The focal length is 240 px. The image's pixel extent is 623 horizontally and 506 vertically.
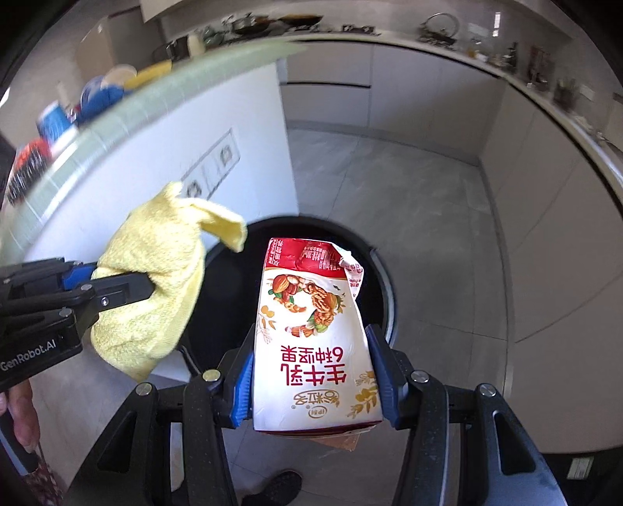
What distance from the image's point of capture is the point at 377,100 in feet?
4.148

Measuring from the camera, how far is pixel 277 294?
0.117 m

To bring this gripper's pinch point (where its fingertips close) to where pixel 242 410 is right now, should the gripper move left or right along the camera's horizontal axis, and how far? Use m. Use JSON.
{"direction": "left", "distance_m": 0.027}

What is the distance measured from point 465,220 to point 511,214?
281mm

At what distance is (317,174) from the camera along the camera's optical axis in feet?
4.386

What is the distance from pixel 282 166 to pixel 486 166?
1.405 metres

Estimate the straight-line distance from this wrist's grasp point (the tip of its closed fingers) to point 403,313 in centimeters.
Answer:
85.1

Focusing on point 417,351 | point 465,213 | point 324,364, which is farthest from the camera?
point 465,213

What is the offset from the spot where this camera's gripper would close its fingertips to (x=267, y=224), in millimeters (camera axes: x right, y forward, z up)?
(-59, 163, 89)

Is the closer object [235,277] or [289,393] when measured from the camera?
[289,393]

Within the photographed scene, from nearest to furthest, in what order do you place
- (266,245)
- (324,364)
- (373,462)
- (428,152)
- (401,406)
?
(401,406)
(324,364)
(266,245)
(373,462)
(428,152)

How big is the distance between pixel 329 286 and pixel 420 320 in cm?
87.3

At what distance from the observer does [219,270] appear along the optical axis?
0.293 meters

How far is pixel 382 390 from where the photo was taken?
8.1 centimetres

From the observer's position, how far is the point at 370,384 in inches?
3.42

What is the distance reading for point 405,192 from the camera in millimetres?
1224

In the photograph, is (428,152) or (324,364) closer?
(324,364)

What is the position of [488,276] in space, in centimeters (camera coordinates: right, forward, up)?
(84.4, 93.2, -4.5)

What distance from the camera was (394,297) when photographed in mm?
234

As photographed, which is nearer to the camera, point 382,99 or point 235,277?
point 235,277

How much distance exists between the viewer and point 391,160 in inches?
54.57

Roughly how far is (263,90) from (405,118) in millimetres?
1294

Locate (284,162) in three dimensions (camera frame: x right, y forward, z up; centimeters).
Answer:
(-8.9, 65.1, 30.7)

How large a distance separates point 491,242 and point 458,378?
756 mm

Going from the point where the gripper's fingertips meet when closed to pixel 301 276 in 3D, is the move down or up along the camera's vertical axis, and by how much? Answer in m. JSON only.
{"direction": "up", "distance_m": 0.031}

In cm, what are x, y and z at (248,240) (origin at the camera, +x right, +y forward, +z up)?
(-8.4, 29.8, 3.4)

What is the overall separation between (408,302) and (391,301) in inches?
29.58
